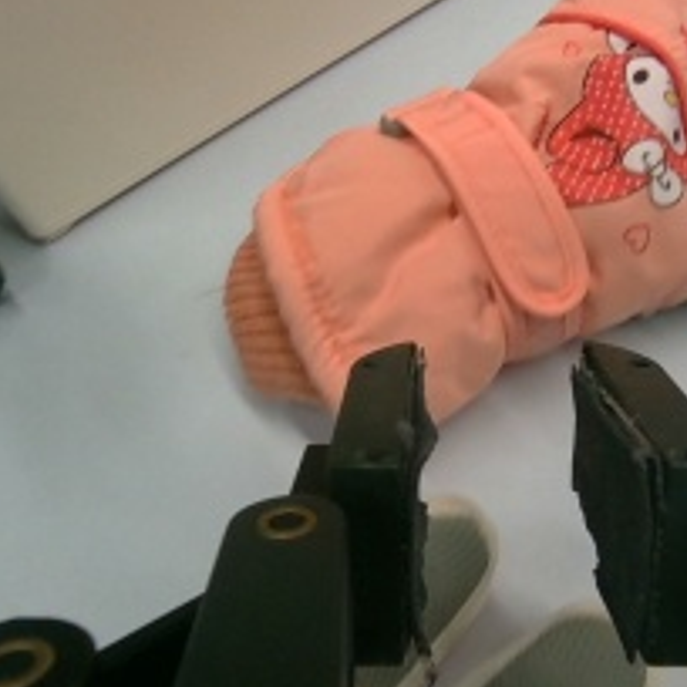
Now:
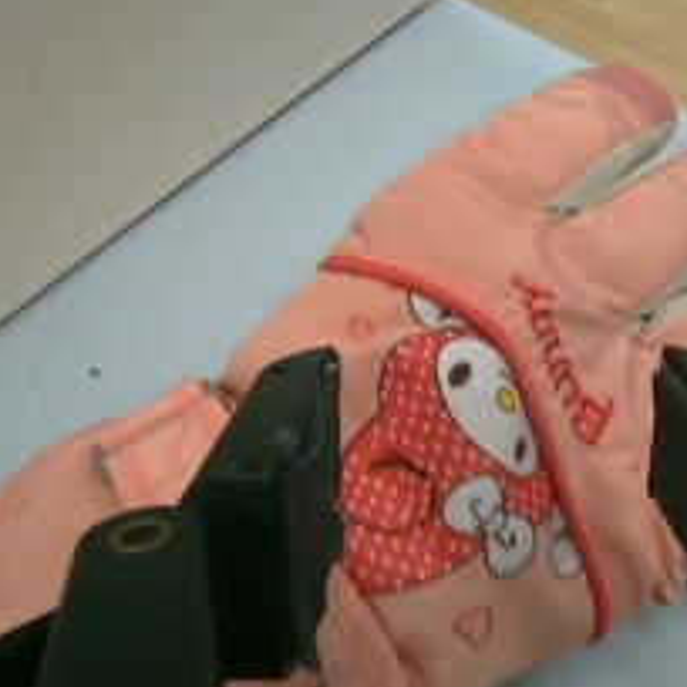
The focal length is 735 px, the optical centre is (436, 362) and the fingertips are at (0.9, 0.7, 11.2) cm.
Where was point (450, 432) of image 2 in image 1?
[631, 111]
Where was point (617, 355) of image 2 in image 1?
out of view
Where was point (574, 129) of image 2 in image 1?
out of view
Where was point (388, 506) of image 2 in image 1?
[584, 160]
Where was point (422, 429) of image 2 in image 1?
[611, 110]
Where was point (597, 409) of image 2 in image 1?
out of view
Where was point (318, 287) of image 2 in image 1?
[541, 32]
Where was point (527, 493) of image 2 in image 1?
[679, 163]
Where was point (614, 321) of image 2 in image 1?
out of view
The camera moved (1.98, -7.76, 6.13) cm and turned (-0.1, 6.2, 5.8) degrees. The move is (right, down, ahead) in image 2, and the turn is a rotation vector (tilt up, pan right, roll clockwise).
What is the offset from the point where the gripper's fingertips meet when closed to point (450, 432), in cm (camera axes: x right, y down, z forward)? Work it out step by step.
Same point in image 1: (631, 111)
Lens distortion: small
Corrected for the turn = (631, 111) rotated by (0.1, -6.2, -5.8) degrees = (523, 101)
Parallax in y = 101 − 432 = -331 px
Pixels from centre = 101 − 362 = -261 px
Depth = (focal length × move down − pixels from centre × move ahead) ÷ parallax = (735 × (-7.76) − (-261) × 6.13) ÷ (-331) = (-5703.6 − (-1599.93)) ÷ (-331) = -4103.67 ÷ (-331) = 12.4 cm
Right of the camera = (x − centre x) × depth ÷ focal length = (450 − 436) × 12.4 ÷ 735 = 0.2 cm
Down from the camera = (y − centre y) × depth ÷ focal length = (432 − 362) × 12.4 ÷ 735 = 1.2 cm
Offset = (right, down, depth) − fingertips = (0.2, 1.2, 12.4) − (0.9, 0.7, 11.2) = (-0.7, 0.5, 1.2) cm
Between the fingers? maybe
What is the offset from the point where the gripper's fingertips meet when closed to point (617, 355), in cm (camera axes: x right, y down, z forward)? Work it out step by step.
Same point in image 1: out of view, so can't triangulate
Depth ≈ 14.4 cm
Right of the camera = (x − centre x) × depth ÷ focal length = (617 − 436) × 14.4 ÷ 735 = 3.5 cm
Down from the camera = (y − centre y) × depth ÷ focal length = (355 − 362) × 14.4 ÷ 735 = -0.1 cm
Offset = (right, down, depth) − fingertips = (3.5, -0.1, 14.4) − (0.9, 0.7, 11.2) = (2.6, -0.8, 3.2) cm
Between the fingers? no
